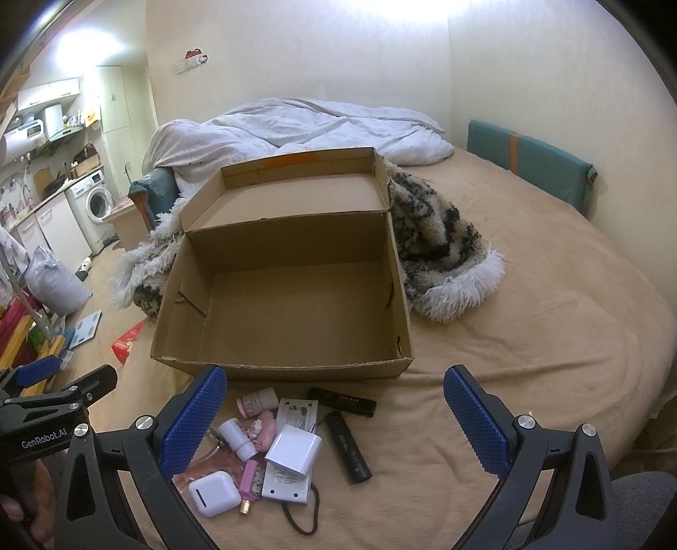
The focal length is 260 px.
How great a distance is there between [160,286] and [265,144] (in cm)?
98.9

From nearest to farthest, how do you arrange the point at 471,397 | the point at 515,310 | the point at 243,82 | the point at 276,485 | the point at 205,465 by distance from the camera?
the point at 471,397
the point at 276,485
the point at 205,465
the point at 515,310
the point at 243,82

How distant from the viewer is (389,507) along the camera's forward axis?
185 mm

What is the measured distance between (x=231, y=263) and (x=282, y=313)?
0.117 m

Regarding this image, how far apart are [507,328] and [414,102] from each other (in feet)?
5.757

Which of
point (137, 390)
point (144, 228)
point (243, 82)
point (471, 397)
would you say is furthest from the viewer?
point (243, 82)

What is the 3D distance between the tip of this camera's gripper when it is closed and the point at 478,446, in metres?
0.079

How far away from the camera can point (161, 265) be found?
0.367m

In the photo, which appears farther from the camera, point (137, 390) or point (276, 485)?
point (137, 390)

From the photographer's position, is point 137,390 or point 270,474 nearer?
point 270,474

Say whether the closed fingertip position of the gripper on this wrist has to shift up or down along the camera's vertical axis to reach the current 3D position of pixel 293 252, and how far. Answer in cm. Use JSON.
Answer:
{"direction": "up", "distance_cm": 9.5}

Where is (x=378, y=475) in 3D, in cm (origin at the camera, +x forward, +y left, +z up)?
(21.4, -4.2, -18.5)

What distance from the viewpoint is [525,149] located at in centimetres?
85.3

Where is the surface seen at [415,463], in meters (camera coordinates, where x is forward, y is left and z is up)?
(0.219, -0.082, -0.177)

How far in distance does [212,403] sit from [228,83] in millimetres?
1888

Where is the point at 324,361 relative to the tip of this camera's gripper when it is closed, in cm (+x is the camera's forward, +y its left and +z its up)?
(19.1, 1.7, -4.9)

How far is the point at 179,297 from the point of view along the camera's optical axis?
0.300 m

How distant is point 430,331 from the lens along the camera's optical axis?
1.156 ft

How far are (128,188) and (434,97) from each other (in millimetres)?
3286

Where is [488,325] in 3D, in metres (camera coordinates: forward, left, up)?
(0.343, -0.229, -0.049)

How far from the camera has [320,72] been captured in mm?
1226

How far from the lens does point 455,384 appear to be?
95mm

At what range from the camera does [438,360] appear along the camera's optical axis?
315mm

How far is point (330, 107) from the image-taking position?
51.05 inches

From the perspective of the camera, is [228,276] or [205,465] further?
[228,276]

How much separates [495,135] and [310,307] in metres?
1.417

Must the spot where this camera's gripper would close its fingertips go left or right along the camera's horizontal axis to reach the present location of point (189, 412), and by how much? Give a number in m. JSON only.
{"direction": "left", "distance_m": 0.053}
